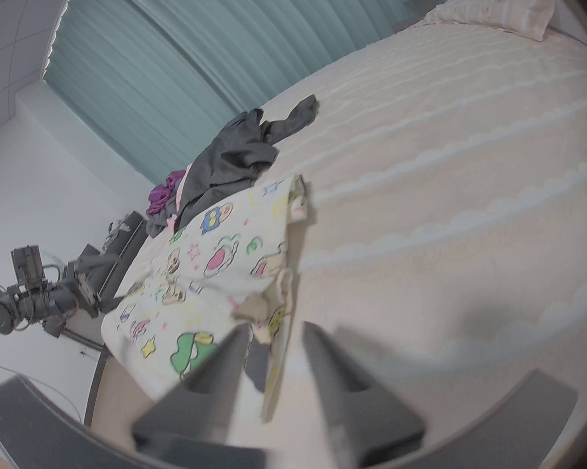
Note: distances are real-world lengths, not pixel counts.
Let me check the distance from pixel x=358, y=286 to pixel x=145, y=196. Roughly is fine. Answer in a sentence.
They're about 2629 millimetres apart.

Length of the straight line joining pixel x=278, y=131 and pixel x=407, y=203? Roughly is fine. Answer in a sentence.
The distance is about 365 millimetres.

Looking at this photo, what's the depth of pixel x=145, y=196? Roughly is fine. Tell me briefly.
Close to 1874 millimetres.

Could you work out the distance between pixel x=419, y=272 and pixel x=115, y=219? Roughly is fine. Tell me briefly.
2640 millimetres

Less than 300 millimetres between the lens and pixel x=407, y=203? Answer yes or no.
Yes

Which one's further back, pixel x=271, y=72 or pixel x=358, y=286? Answer in a sentence.
My answer is pixel x=271, y=72.

Report the depth value at pixel x=278, y=131. Roughly is fine. Tell me briefly.
Somewhere near 400 millimetres.

How far away from the viewer does pixel x=115, y=219 sit? Roughly is fine. Tell me briefly.
1609 millimetres or so.

